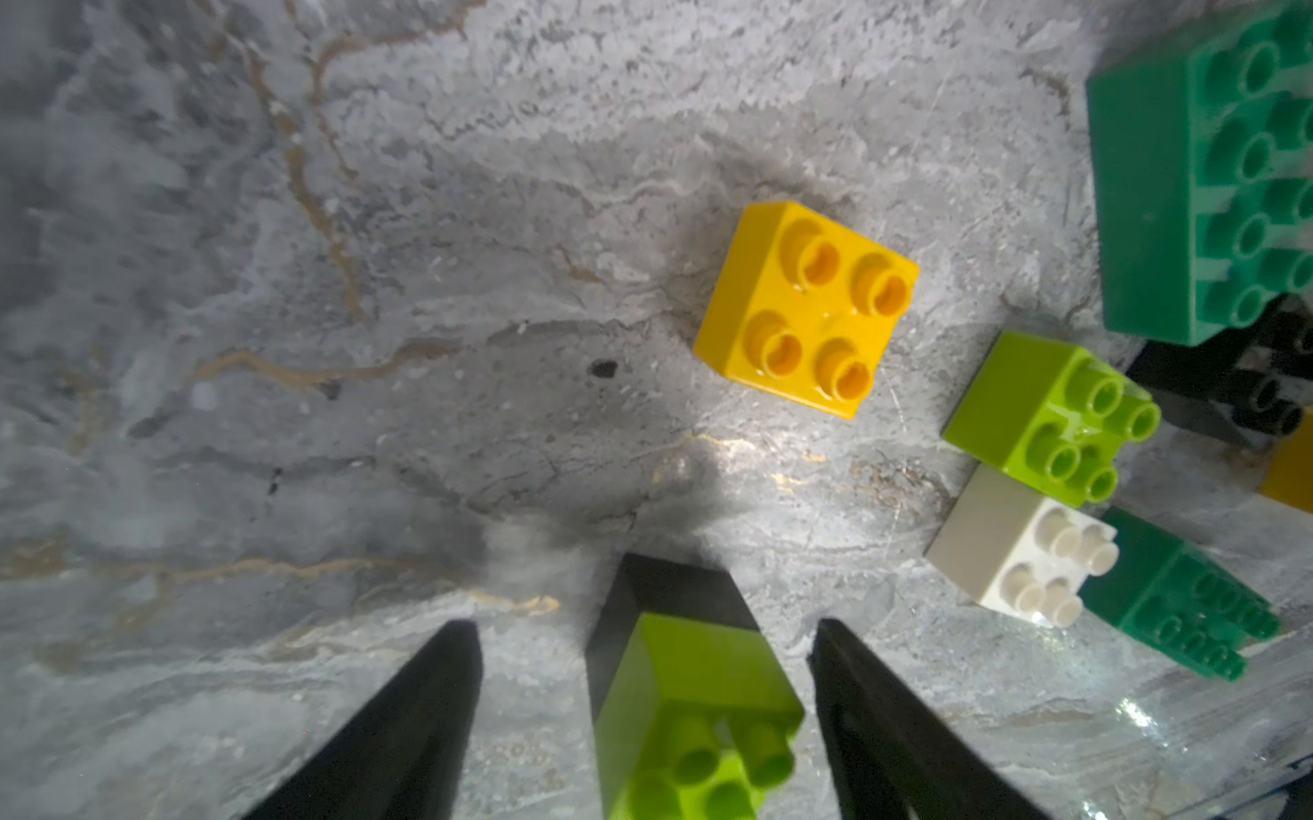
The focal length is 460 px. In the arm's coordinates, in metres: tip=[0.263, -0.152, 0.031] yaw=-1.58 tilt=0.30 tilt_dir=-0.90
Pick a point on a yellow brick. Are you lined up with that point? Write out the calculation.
Yellow brick: at (805, 308)
Spot straight below the gripper: (648, 653)
Error right in the image ≈ 0.031 m
Error up in the image ≈ 0.064 m
Image right, in the arm's axes = (cos(yaw), sin(yaw)) = (cos(-1.58), sin(-1.58)) = (-0.009, -1.000)
Image up, in the arm's axes = (-sin(yaw), cos(yaw)) = (1.000, -0.009)
Move = error right · image right + error up · image up = 0.031 · (-0.009, -1.000) + 0.064 · (1.000, -0.009) = (0.064, -0.032) m
Goal = tip + move = (0.263, -0.152) + (0.064, -0.032) = (0.327, -0.184) m
Distance to move = √(0.064² + (-0.032)²) = 0.072 m
Lined up (within 0.02 m)? 0.072 ≥ 0.02, so no
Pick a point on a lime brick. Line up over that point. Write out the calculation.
Lime brick: at (692, 717)
Spot straight below the gripper: (648, 653)
Error right in the image ≈ 0.002 m
Error up in the image ≈ 0.008 m (as if seen from straight overhead; perspective puts the point's pixel below the landing spot)
Image right, in the arm's axes = (cos(yaw), sin(yaw)) = (cos(-1.58), sin(-1.58)) = (-0.009, -1.000)
Image up, in the arm's axes = (-sin(yaw), cos(yaw)) = (1.000, -0.009)
Move = error right · image right + error up · image up = 0.002 · (-0.009, -1.000) + 0.008 · (1.000, -0.009) = (0.008, -0.002) m
Goal = tip + move = (0.263, -0.152) + (0.008, -0.002) = (0.271, -0.154) m
Distance to move = √(0.008² + (-0.002)²) = 0.008 m
Lined up to begin with (within 0.02 m)? 0.008 < 0.02, so yes
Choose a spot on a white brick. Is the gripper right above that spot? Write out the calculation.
White brick: at (1015, 556)
Spot straight below the gripper: (648, 653)
Error right in the image ≈ 0.098 m
Error up in the image ≈ 0.003 m
Image right, in the arm's axes = (cos(yaw), sin(yaw)) = (cos(-1.58), sin(-1.58)) = (-0.009, -1.000)
Image up, in the arm's axes = (-sin(yaw), cos(yaw)) = (1.000, -0.009)
Move = error right · image right + error up · image up = 0.098 · (-0.009, -1.000) + 0.003 · (1.000, -0.009) = (0.002, -0.098) m
Goal = tip + move = (0.263, -0.152) + (0.002, -0.098) = (0.265, -0.250) m
Distance to move = √(0.002² + (-0.098)²) = 0.098 m
Lined up (within 0.02 m)? 0.098 ≥ 0.02, so no
